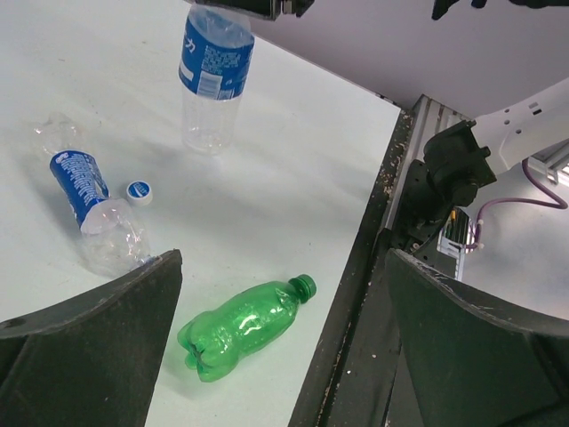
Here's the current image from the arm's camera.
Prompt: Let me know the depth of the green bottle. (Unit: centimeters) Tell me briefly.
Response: 32.0 cm or so.

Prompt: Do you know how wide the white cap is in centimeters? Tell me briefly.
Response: 2.9 cm

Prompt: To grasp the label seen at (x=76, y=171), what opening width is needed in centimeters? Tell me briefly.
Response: Maybe 4.1 cm.

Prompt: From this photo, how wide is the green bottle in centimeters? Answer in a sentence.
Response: It's about 5.7 cm across.

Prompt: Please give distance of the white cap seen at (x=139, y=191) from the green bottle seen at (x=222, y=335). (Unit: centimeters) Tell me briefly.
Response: 21.9 cm or so.

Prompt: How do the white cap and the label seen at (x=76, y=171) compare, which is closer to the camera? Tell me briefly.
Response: The label, it seems.

